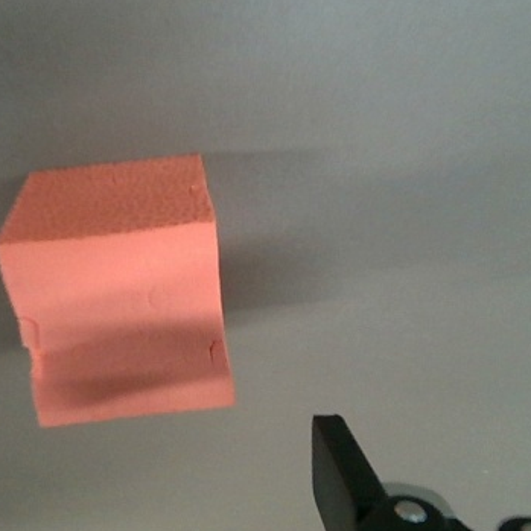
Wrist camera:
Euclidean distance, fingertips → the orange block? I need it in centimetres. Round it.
5
